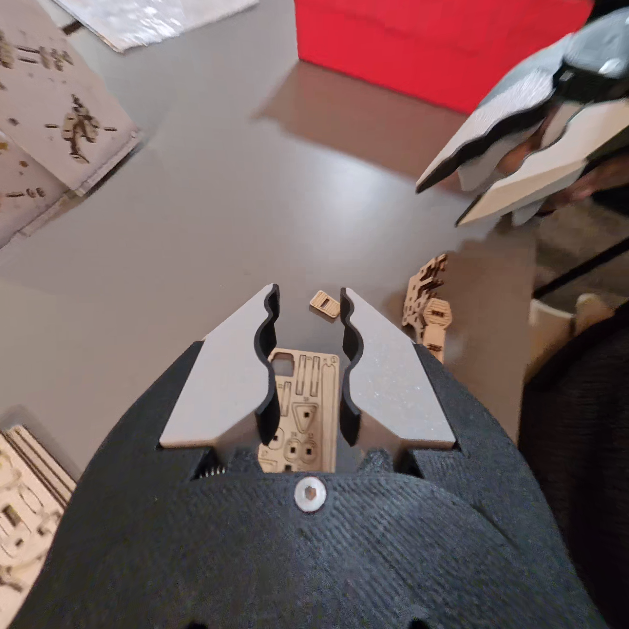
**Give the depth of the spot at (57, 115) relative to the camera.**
The depth is 0.202 m.

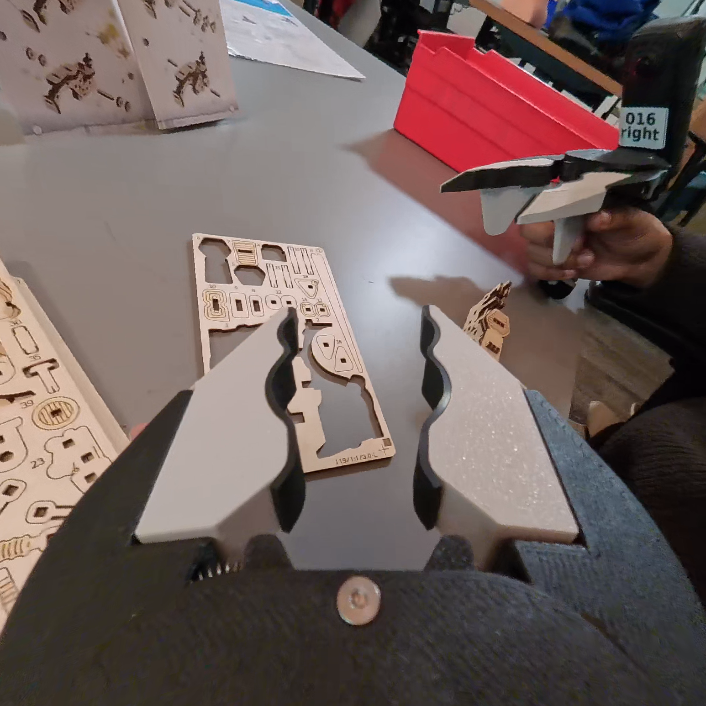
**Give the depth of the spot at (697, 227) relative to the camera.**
The depth is 3.265 m.

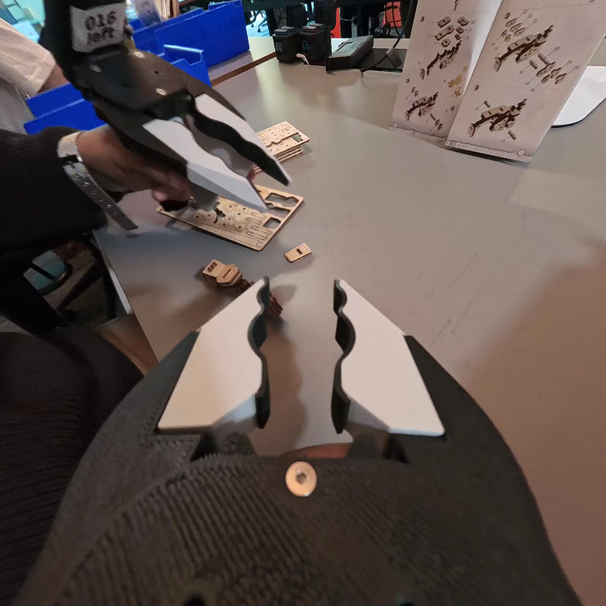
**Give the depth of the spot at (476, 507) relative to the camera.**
The depth is 0.049 m.

